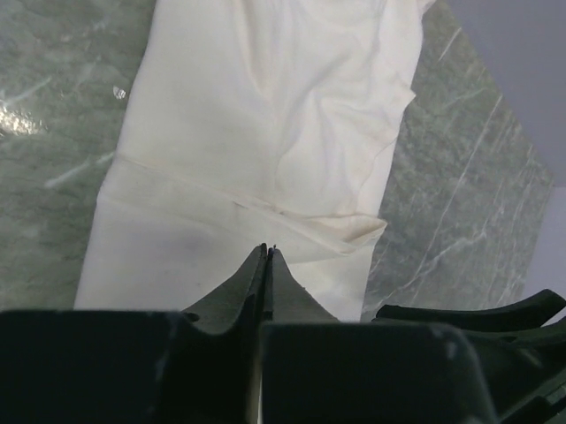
Q1. Range to the spot at <228, 116>? Use cm. Use a full sentence.
A1. The estimated depth of the spot at <228, 116> from the camera is 24.4 cm.

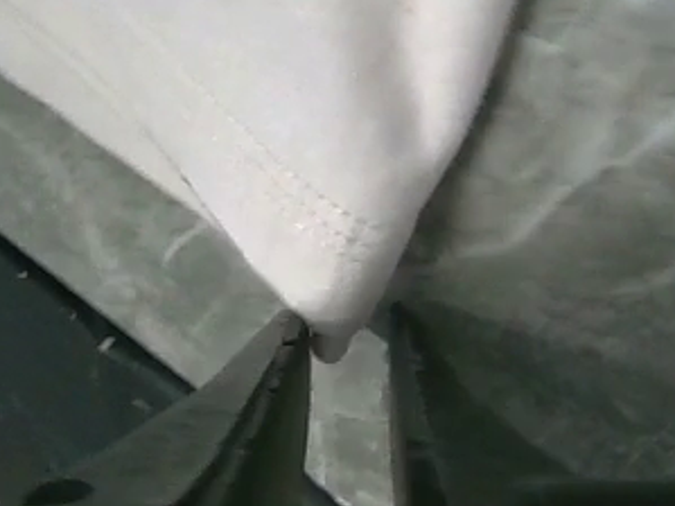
Q2. Range to the spot at <454, 349>? Use cm. Use a full sentence.
A2. The estimated depth of the spot at <454, 349> from the camera is 14.6 cm.

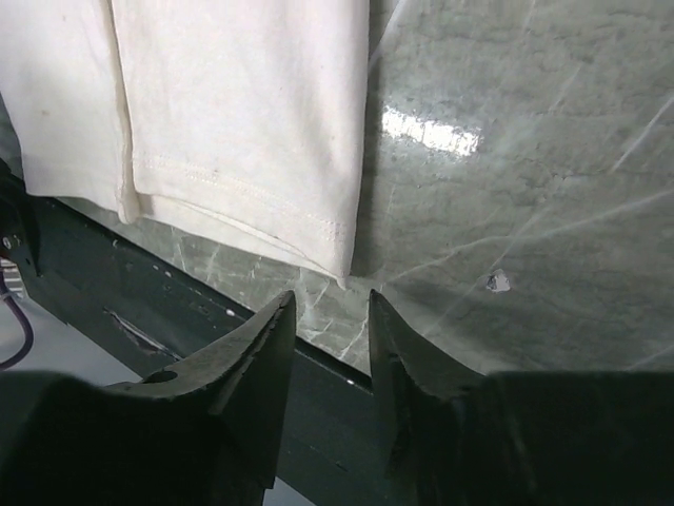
Q3. Range to the spot at <353, 79>? Use cm. Use a full sentence.
A3. The estimated depth of the spot at <353, 79> from the camera is 13.5 cm.

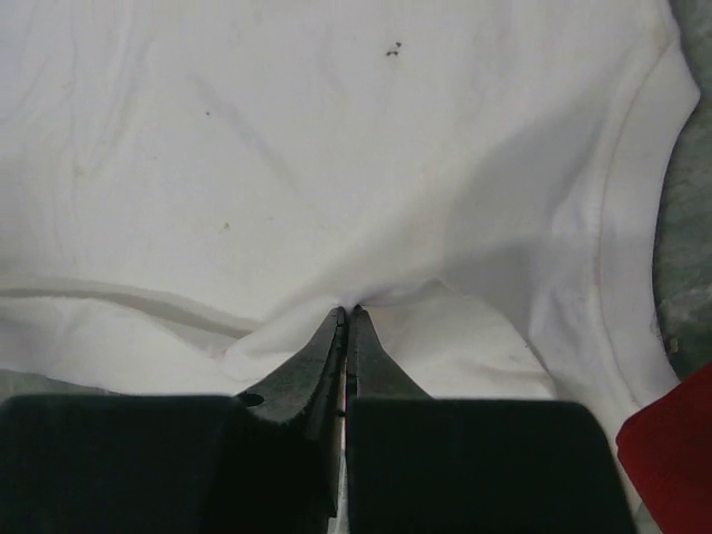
Q4. Range to the spot at <406, 118>? Use cm. Use a full sentence.
A4. The estimated depth of the spot at <406, 118> from the camera is 23.3 cm.

